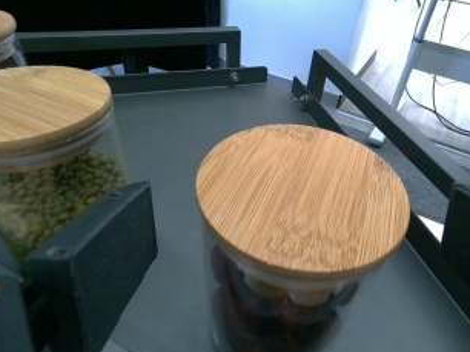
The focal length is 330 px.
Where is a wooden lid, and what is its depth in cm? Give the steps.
Position in the image: (303, 199)
Edges: (197, 188), (409, 214)
Span in pixels = √((409 - 197)² + (214 - 188)²) = 214 px
Physical span ≈ 6.3 cm
Distance = focal length · physical span / span in pixels = 330 · 6.3 / 214 = 9.7 cm
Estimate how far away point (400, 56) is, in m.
2.361
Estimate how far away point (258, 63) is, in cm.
182.5
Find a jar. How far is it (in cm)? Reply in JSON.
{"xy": [33, 146], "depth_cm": 11.7}
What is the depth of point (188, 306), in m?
0.163
